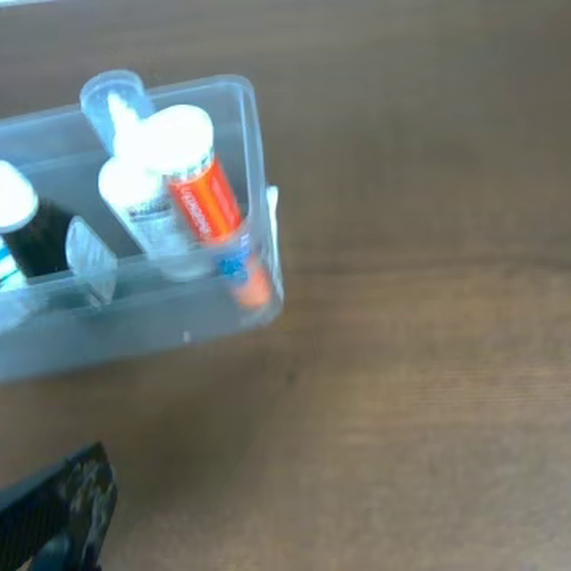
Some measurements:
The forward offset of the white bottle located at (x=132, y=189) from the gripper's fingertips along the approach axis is 20 cm.
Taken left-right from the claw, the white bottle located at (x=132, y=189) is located 12 cm left.
